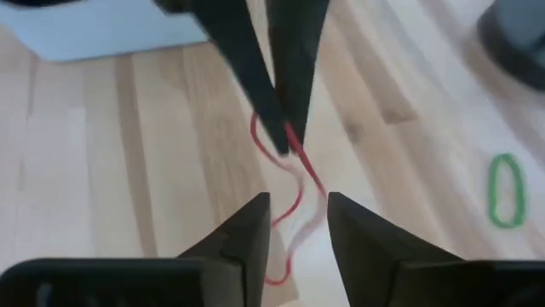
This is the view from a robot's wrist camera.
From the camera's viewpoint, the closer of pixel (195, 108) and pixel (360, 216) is pixel (360, 216).
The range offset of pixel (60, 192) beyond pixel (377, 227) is 13.4 cm.
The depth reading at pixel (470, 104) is 29.2 cm.
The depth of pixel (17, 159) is 21.5 cm.
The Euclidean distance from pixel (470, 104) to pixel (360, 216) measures 28.8 cm.
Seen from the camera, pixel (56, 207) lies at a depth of 20.3 cm.
